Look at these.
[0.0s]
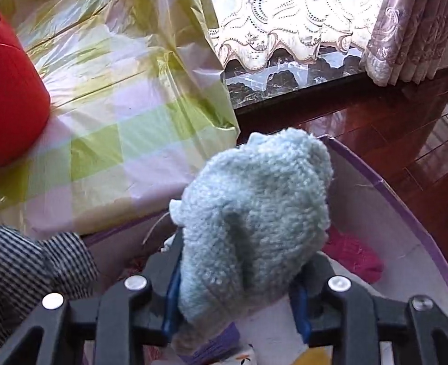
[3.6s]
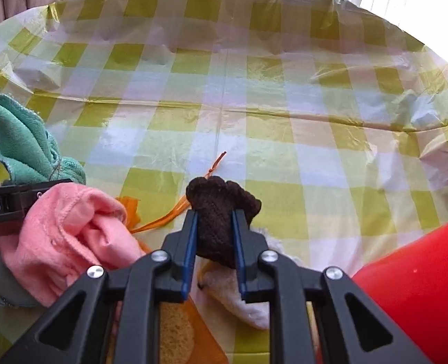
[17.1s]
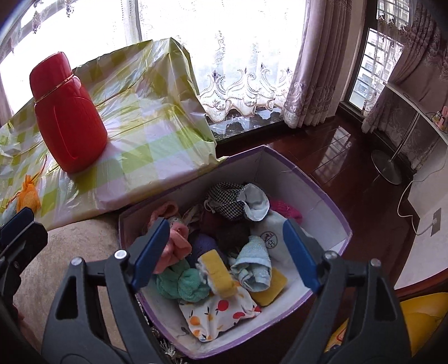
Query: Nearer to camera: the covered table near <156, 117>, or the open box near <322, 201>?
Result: Of the covered table near <156, 117> and the open box near <322, 201>, nearest the camera position is the open box.
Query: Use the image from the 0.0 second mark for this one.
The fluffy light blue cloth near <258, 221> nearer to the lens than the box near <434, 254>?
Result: Yes
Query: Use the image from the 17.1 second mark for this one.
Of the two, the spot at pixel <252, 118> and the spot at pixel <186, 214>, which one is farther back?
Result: Of the spot at pixel <252, 118> and the spot at pixel <186, 214>, the camera is farther from the spot at pixel <252, 118>.
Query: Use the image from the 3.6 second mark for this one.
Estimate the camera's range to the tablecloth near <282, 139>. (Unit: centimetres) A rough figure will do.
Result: The range from the camera to the tablecloth near <282, 139> is 23 centimetres.
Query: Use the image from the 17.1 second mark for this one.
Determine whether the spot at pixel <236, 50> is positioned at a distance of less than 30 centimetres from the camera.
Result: No
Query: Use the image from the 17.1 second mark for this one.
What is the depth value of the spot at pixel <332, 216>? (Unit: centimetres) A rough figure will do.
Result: The distance between the lens and the spot at pixel <332, 216> is 25 centimetres.
